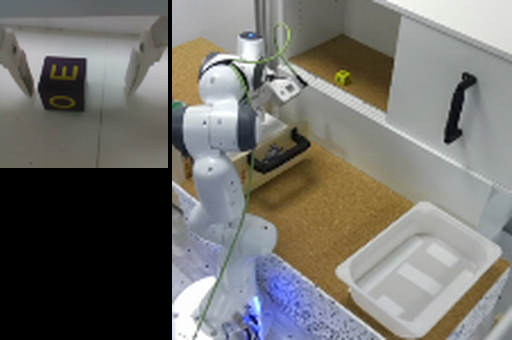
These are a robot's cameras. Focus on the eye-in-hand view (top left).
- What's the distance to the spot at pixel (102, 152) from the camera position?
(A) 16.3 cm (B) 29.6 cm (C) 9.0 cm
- (A)
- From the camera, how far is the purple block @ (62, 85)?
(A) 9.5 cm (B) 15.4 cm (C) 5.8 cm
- (B)
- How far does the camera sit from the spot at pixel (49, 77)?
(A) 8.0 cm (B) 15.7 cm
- (B)
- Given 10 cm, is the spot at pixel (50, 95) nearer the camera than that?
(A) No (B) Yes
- (A)
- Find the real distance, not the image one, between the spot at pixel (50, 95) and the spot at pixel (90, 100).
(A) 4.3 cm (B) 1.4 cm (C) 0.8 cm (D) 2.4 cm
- (A)
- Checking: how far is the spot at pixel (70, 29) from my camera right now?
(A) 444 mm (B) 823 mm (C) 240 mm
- (C)
